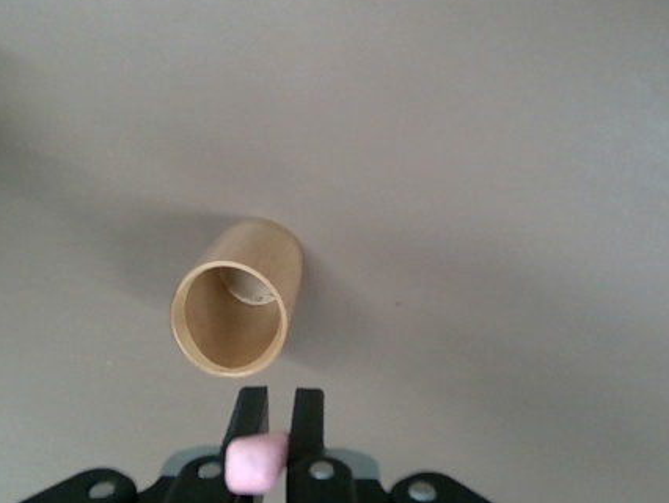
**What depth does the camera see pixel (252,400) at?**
Around 0.162 meters

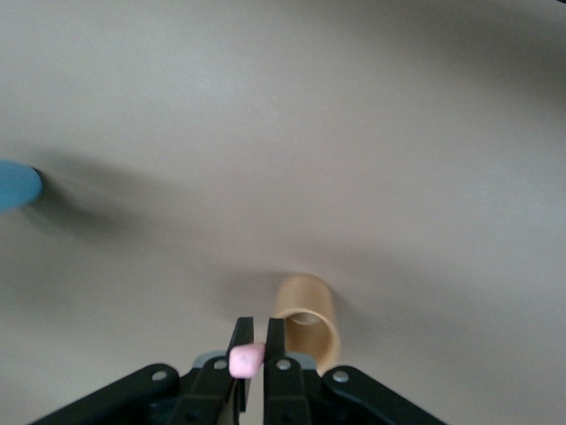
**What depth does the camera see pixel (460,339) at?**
Around 0.497 meters

